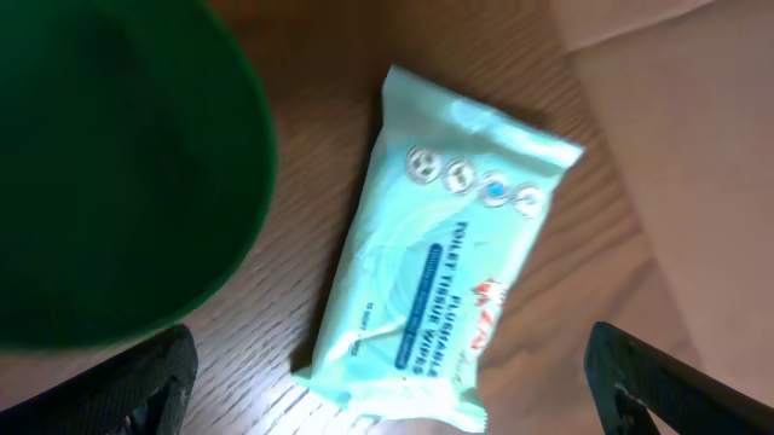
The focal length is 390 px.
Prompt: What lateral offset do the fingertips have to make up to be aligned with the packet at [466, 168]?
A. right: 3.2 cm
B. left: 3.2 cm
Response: A.

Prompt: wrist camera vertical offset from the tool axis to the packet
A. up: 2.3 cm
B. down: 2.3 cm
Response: A.

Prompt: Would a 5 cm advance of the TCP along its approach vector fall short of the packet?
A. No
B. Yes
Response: B.

